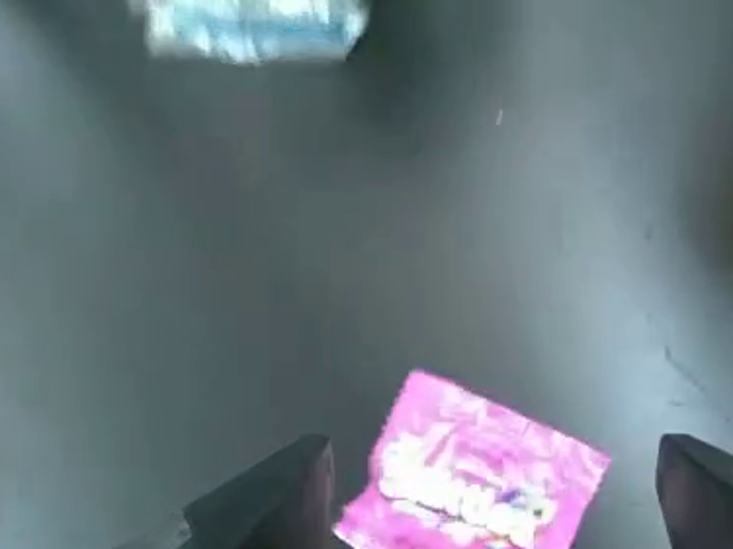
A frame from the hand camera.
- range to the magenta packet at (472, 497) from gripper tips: 13.4 cm
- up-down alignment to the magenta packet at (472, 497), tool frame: 7.7 cm down
